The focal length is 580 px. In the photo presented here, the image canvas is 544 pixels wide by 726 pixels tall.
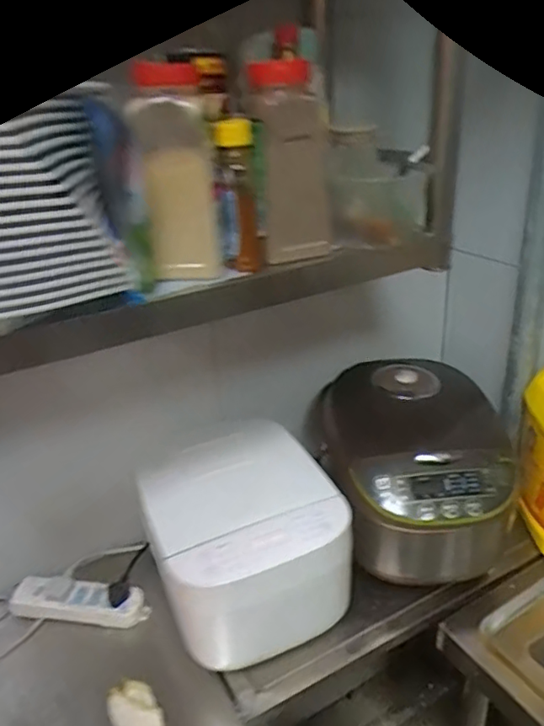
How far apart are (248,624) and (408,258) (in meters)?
0.495

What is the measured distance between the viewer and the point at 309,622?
738mm

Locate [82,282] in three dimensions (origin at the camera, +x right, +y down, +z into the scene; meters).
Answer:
(-0.173, -0.073, 0.527)

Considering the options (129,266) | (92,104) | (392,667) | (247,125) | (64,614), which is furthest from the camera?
(392,667)

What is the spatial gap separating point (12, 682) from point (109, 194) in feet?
2.201

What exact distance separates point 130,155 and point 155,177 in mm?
32

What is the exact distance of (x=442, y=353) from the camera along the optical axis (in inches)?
50.71

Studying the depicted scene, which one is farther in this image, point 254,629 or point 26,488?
point 26,488

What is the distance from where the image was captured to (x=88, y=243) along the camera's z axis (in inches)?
20.08

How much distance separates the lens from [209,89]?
600 millimetres

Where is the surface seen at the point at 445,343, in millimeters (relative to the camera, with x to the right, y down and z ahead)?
(384, -44, 1281)

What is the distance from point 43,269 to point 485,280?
39.01 inches

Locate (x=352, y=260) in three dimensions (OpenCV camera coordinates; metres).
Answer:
(0.100, -0.127, 0.718)

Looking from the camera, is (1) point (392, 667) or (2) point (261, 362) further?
(1) point (392, 667)

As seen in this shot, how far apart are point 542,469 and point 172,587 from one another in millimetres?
571

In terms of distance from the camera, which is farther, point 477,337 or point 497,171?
point 477,337

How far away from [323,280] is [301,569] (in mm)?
348

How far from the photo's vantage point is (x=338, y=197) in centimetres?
66.9

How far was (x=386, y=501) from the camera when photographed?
2.503 feet

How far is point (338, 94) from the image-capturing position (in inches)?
37.14

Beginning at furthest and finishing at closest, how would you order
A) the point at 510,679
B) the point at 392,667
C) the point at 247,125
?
the point at 392,667 > the point at 510,679 > the point at 247,125

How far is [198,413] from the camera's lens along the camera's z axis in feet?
3.495

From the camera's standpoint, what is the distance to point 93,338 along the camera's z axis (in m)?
0.563
